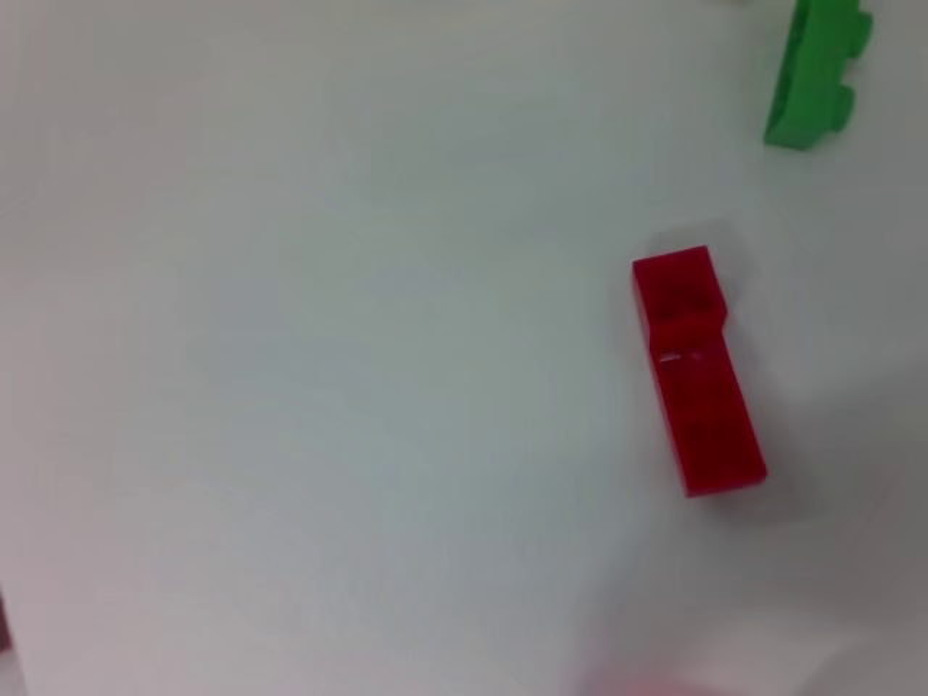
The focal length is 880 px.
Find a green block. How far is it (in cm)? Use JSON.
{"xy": [830, 29], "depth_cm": 17.5}
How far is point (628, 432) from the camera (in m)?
0.189
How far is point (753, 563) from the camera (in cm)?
18.6
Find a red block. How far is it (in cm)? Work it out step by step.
Pixel: (682, 303)
Opposite edges: (668, 254), (727, 491)
Span in pixels = sqrt((727 - 668)^2 + (491 - 254)^2) = 244 px
Actual span: about 5.0 cm
Depth = focal length * actual span / span in pixels = 880 * 5.0 / 244 = 18.0 cm
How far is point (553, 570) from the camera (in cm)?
18.8
